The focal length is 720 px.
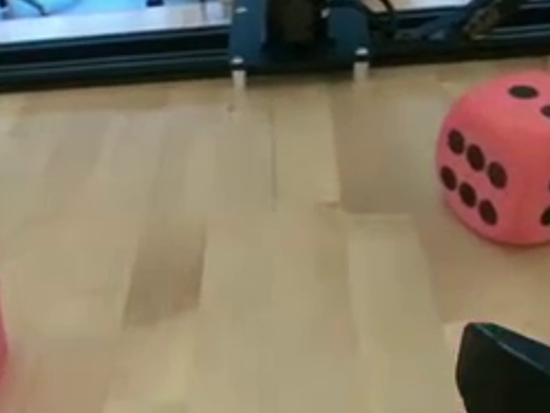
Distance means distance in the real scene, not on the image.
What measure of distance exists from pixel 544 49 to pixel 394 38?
110 millimetres

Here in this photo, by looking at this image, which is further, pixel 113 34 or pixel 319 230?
pixel 113 34

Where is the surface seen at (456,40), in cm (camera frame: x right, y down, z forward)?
(12.7, -11.9, 55.1)

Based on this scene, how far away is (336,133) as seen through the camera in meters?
0.505

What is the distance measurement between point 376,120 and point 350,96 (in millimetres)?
38

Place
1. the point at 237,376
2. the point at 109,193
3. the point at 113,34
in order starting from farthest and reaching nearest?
the point at 113,34, the point at 109,193, the point at 237,376

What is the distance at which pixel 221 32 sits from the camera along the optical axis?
1.982 ft

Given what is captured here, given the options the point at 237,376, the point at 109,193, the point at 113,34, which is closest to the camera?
the point at 237,376

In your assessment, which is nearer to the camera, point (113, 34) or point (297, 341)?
point (297, 341)

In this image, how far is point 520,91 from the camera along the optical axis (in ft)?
1.348

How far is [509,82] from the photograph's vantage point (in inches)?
16.45

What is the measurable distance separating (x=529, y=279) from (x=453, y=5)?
0.970 feet

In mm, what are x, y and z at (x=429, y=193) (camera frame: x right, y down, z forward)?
(89, -8, 451)

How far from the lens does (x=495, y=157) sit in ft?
1.288

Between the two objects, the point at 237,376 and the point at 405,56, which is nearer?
the point at 237,376

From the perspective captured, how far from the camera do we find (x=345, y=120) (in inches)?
20.31

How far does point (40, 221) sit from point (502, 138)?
0.275m

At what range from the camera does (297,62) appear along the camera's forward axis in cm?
55.5

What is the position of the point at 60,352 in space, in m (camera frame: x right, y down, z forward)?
(-0.114, 0.078, 0.367)

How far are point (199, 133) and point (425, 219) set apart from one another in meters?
0.174

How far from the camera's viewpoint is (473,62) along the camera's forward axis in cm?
56.7

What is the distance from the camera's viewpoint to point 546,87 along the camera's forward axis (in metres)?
0.412
